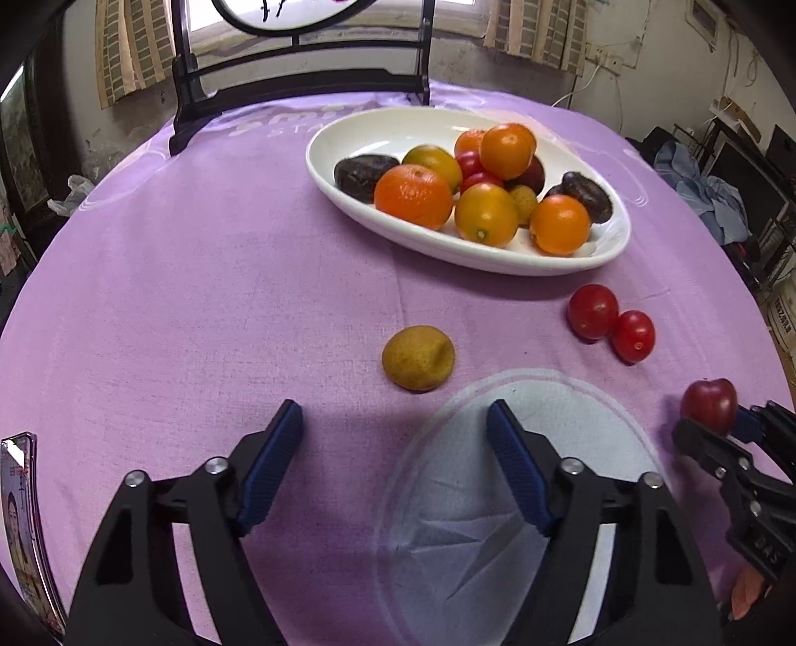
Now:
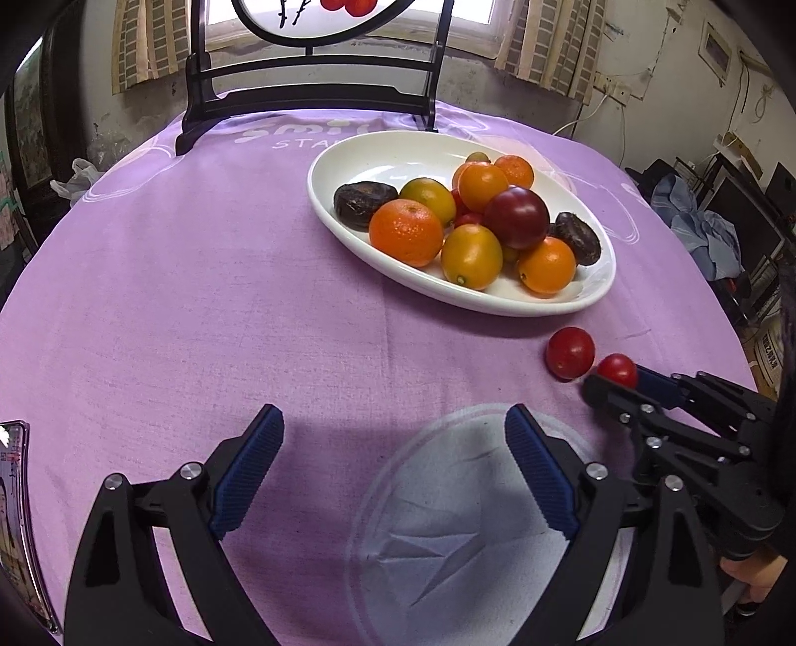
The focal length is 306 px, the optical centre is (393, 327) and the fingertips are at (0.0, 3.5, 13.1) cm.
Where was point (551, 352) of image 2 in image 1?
[573, 312]
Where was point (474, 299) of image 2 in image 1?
[491, 259]
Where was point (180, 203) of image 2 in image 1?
[176, 199]
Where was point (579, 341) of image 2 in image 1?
[602, 297]
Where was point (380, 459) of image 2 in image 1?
[404, 437]
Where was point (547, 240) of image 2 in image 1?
[556, 199]
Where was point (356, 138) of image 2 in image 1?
[352, 117]
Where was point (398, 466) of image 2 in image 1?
[424, 443]
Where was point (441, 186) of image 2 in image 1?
[443, 152]
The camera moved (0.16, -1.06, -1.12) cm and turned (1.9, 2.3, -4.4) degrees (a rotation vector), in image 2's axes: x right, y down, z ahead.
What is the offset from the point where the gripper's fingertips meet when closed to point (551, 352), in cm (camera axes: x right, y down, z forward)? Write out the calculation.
Same point in image 1: (573, 312)
Lens distortion: too large to triangulate
Estimated depth ≈ 15.9 cm
Right of the camera ≈ 9.0 cm
Down from the camera ≈ 1.5 cm
Offset = (right, down, depth) − fingertips = (9.0, 1.5, 15.9) − (0.0, 3.5, 13.1) = (9.0, -2.0, 2.8) cm
Is that point where the fingertips would close? no
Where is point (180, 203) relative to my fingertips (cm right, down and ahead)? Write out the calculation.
Same point in image 1: (176, 199)
Lens distortion: too large to triangulate
Estimated depth ≈ 21.2 cm
Right of the camera ≈ -19.4 cm
Down from the camera ≈ -11.2 cm
Offset = (right, down, depth) − fingertips = (-19.4, -11.2, 21.2) − (0.0, 3.5, 13.1) = (-19.4, -14.7, 8.1) cm
Is that point where the fingertips would close? no
